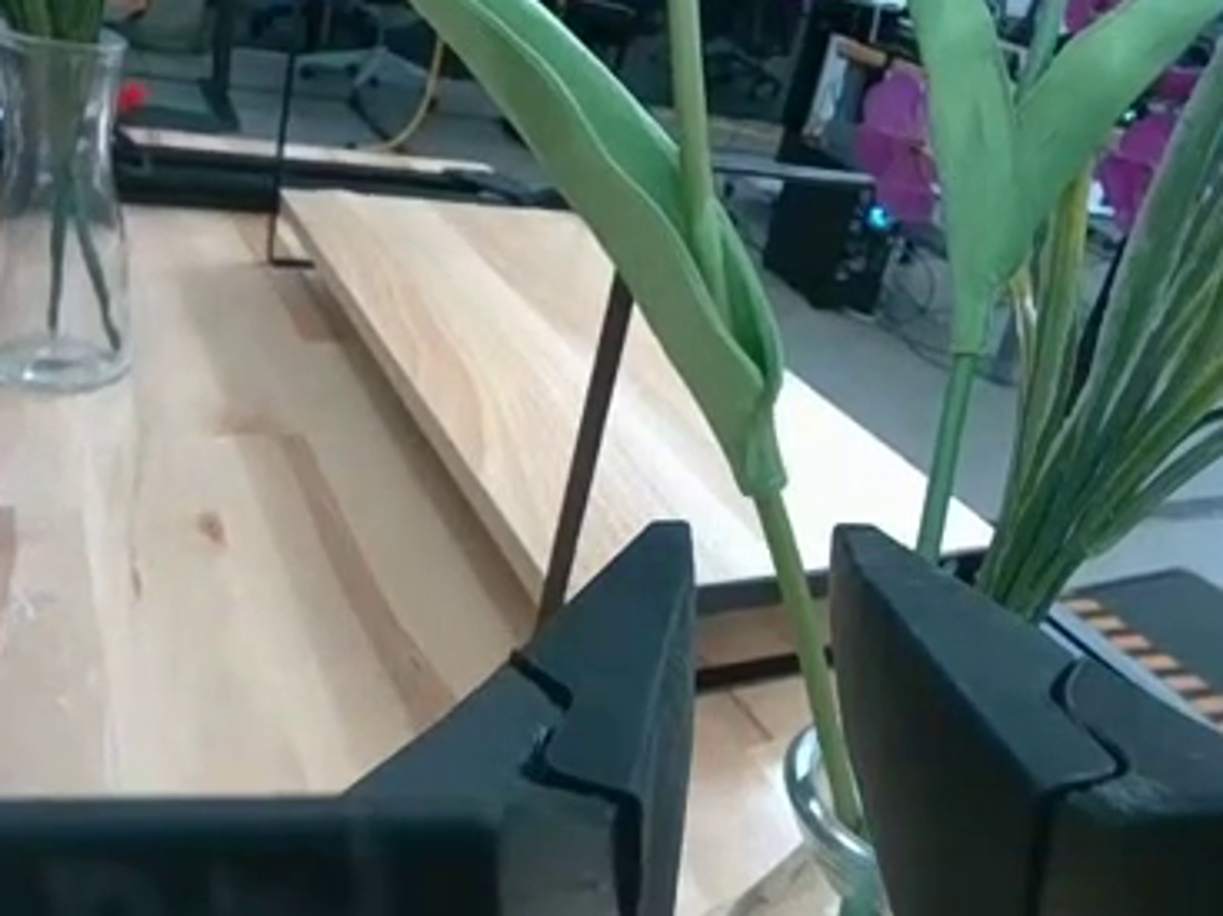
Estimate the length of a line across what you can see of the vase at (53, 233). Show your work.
Actual size: about 13.8 cm
Edges: (53, 41), (53, 391)
Apparent size = 391 - 41 = 350 px
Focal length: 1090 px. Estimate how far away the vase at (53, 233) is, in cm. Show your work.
Distance from the camera = focal length * actual size / apparent size = 1090 * 13.8 / 350 = 43.0 cm
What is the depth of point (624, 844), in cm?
6.0
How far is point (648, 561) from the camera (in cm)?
9.4
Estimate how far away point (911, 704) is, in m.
0.079
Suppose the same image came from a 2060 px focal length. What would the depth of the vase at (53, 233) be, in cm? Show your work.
Distance from the camera = focal length * actual size / apparent size = 2060 * 13.8 / 350 = 81.2 cm
